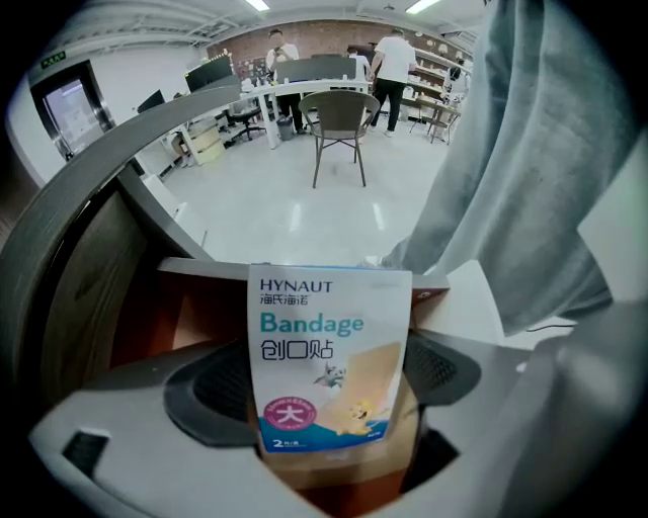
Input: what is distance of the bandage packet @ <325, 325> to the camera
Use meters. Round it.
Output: 0.06
